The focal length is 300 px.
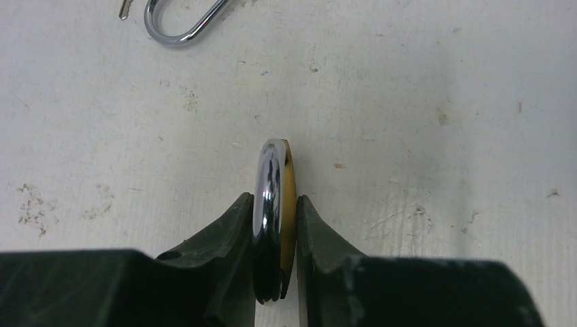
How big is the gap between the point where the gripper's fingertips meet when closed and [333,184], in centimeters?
4.1

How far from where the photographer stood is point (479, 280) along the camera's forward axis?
0.106ft

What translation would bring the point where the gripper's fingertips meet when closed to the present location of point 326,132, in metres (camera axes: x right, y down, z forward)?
(0.029, -0.038, 0.028)

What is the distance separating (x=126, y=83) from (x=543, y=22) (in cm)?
26.1

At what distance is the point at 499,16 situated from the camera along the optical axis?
17.4 cm

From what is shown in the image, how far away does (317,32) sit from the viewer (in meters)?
0.19

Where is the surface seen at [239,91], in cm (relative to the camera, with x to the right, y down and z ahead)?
(-3.0, -4.8, 18.7)

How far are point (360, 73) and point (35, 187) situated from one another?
22.5 centimetres

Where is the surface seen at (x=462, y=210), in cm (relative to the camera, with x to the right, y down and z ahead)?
(9.8, 2.4, 16.3)

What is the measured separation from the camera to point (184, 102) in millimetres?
190

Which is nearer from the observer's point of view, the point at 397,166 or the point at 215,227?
the point at 215,227

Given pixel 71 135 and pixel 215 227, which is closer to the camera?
pixel 215 227

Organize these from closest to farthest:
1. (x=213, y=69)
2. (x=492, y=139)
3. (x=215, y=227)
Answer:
(x=215, y=227) → (x=492, y=139) → (x=213, y=69)

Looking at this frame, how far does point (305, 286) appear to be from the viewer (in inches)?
1.22

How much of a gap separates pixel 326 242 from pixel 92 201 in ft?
0.56

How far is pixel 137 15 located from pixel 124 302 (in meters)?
0.23

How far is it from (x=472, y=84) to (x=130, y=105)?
21.4 cm

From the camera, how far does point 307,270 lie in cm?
3.2

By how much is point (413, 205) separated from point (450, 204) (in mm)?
20

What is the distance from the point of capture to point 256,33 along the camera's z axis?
0.19 metres

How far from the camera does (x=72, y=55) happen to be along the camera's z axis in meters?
0.20

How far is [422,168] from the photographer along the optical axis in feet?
0.55

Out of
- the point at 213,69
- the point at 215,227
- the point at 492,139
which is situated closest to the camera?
the point at 215,227

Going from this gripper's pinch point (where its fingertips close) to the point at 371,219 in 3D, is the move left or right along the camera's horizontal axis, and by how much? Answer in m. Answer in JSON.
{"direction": "right", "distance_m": 0.053}

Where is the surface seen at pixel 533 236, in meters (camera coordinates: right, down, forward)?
(0.133, 0.038, 0.157)

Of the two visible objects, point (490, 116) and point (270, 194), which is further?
point (490, 116)

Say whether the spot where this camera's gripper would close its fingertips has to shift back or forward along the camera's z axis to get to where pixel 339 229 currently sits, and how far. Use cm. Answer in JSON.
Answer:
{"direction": "forward", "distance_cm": 2.0}
